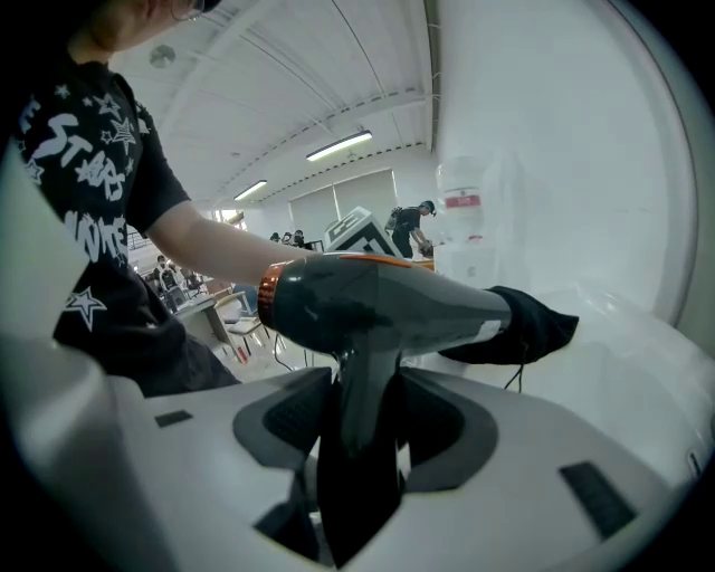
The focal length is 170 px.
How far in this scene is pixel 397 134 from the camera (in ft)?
8.892

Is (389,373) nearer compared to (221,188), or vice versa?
(389,373)

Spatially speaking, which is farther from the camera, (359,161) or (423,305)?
(359,161)

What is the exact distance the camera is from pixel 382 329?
0.293 feet

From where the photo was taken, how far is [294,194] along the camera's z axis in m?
4.536

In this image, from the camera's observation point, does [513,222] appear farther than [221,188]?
No

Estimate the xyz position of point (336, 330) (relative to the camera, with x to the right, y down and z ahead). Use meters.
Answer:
(-0.013, 0.025, 0.089)

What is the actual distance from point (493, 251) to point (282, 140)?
3452 mm

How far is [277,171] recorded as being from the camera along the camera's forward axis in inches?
127.52

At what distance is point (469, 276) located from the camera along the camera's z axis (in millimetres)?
848

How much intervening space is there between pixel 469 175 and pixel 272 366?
2.108 m

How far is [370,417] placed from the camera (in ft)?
0.251

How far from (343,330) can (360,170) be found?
188.51 inches

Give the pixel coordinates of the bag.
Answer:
(518, 331)

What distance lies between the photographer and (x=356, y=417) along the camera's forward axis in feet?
0.250

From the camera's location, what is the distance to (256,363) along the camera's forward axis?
1.438 m

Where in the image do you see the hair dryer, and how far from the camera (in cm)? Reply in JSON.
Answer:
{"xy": [381, 308], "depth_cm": 9.0}

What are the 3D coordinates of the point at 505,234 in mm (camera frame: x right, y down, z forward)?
(862, -298, 806)

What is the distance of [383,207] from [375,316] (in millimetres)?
4452
